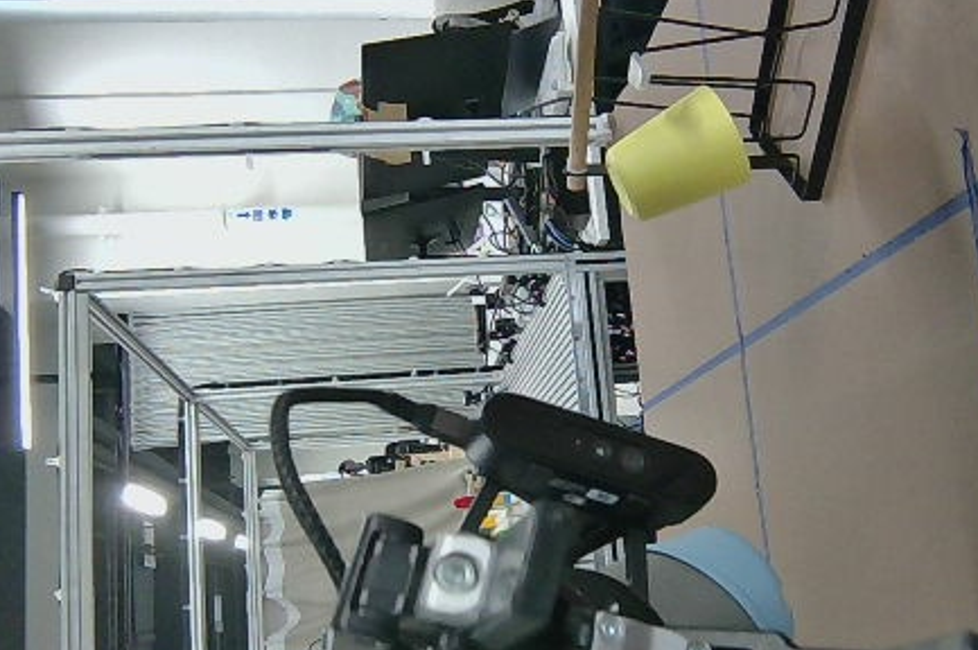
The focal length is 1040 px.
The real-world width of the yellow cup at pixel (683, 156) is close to 6.5 cm.
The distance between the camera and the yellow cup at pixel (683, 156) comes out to 72.2 cm.
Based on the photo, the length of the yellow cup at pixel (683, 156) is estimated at 9.2 cm.
